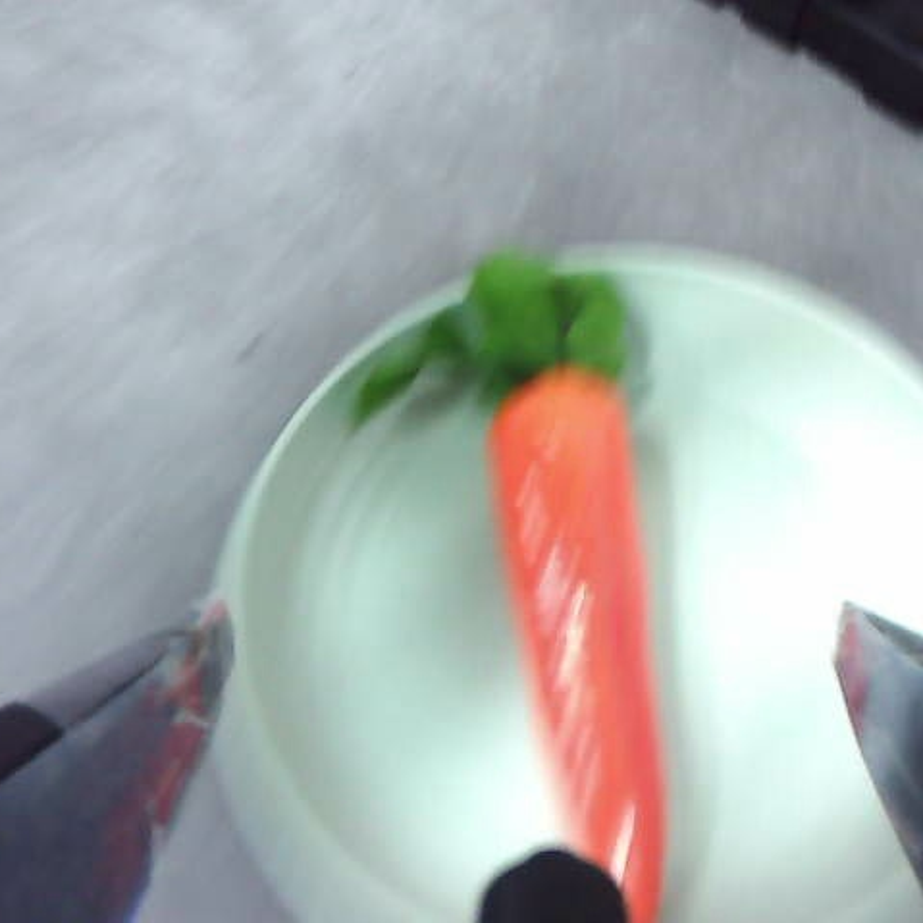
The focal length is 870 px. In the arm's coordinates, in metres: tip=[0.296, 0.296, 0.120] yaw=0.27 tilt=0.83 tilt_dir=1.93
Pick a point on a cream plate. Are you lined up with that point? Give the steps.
Cream plate: at (814, 474)
Where the gripper would land if it went straight down: (566, 712)
Offset right in the image ≈ 0.069 m
Offset up in the image ≈ 0.068 m
Image right, in the arm's axes = (cos(yaw), sin(yaw)) = (cos(0.27), sin(0.27)) = (0.964, 0.267)
Image up, in the arm's axes = (-sin(yaw), cos(yaw)) = (-0.267, 0.964)
Move = offset right × image right + offset up × image up = 0.069 × (0.964, 0.267) + 0.068 × (-0.267, 0.964) = (0.048, 0.084) m
Goal = tip + move = (0.296, 0.296) + (0.048, 0.084) = (0.344, 0.380) m
Distance to move = √(0.048² + 0.084²) = 0.097 m
Lined up (within 0.02 m)? 0.097 ≥ 0.02, so no
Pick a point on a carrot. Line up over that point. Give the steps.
Carrot: at (538, 334)
Where the gripper would land if it went straight down: (566, 712)
Offset right in the image ≈ -0.006 m
Offset up in the image ≈ 0.094 m
Image right, in the arm's axes = (cos(yaw), sin(yaw)) = (cos(0.27), sin(0.27)) = (0.964, 0.267)
Image up, in the arm's axes = (-sin(yaw), cos(yaw)) = (-0.267, 0.964)
Move = offset right × image right + offset up × image up = -0.006 × (0.964, 0.267) + 0.094 × (-0.267, 0.964) = (-0.031, 0.089) m
Goal = tip + move = (0.296, 0.296) + (-0.031, 0.089) = (0.265, 0.385) m
Distance to move = √((-0.031)² + 0.089²) = 0.094 m
Lined up before the move (within 0.02 m)? 0.094 ≥ 0.02, so no
